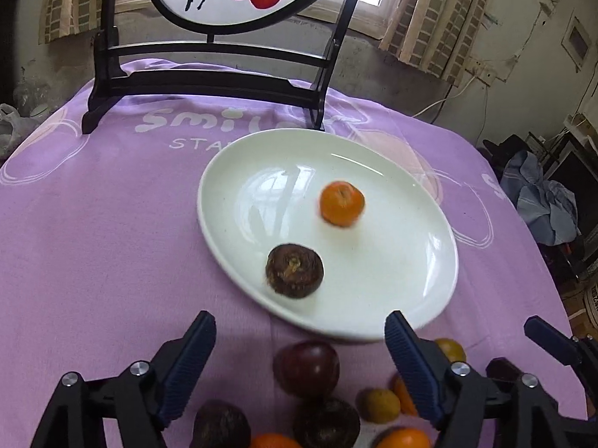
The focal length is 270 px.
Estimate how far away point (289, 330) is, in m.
0.186
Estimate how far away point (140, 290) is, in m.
0.172
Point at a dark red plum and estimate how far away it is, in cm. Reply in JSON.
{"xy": [306, 367], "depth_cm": 14.2}
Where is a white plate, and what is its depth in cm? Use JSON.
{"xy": [260, 188], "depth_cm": 25.7}
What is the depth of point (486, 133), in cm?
99.4
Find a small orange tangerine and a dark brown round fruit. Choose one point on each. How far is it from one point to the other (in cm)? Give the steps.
Small orange tangerine: pixel (342, 204), depth ≈ 23.9 cm
Dark brown round fruit: pixel (295, 270), depth ≈ 18.4 cm
Offset across the image ≈ 7.0 cm
Depth offset = 23.9 − 18.4 = 5.5 cm
Straight-line distance = √(offset across the image² + depth offset²) = √(7.0² + 5.5²) = 8.9 cm
